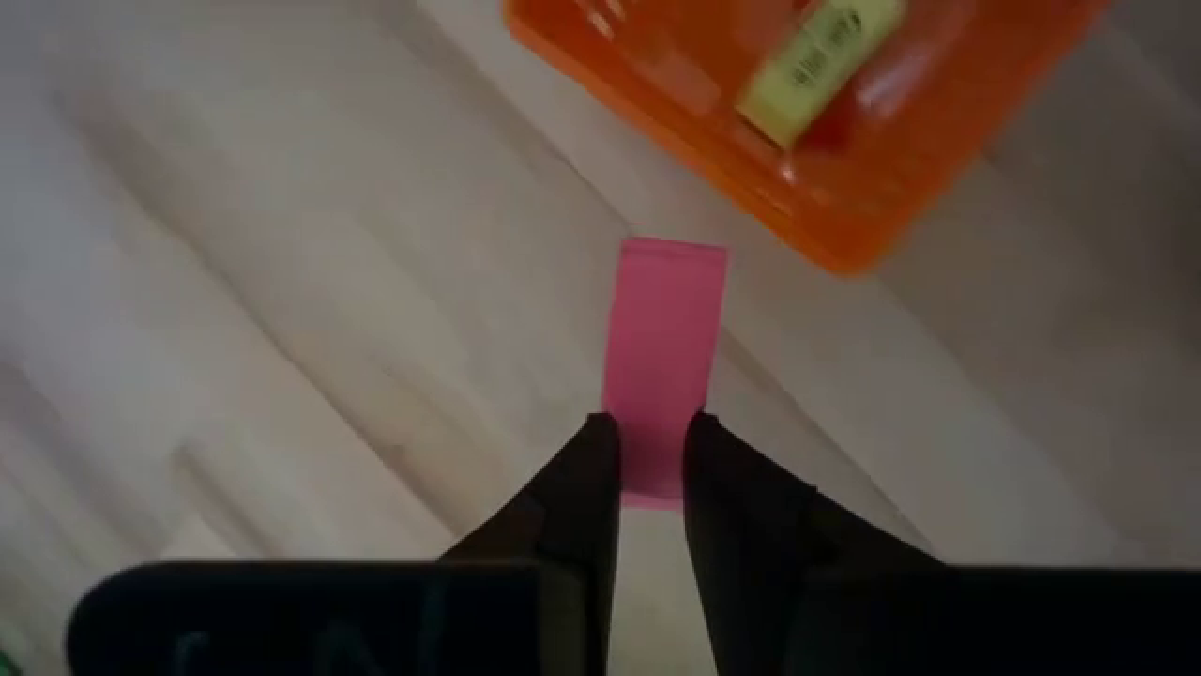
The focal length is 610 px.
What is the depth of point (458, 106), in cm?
21.6
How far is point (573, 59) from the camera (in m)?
0.158
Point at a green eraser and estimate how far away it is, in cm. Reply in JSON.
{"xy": [807, 72], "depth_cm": 17.6}
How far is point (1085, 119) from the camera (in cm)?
17.8
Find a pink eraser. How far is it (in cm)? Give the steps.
Pixel: (665, 318)
Endpoints: (645, 505), (673, 242)
Apparent span = √((673 - 645)² + (505 - 242)²) = 264 px
Actual span ≈ 4.8 cm
Distance = focal length · actual span / apparent span = 610 · 4.8 / 264 = 11.1 cm
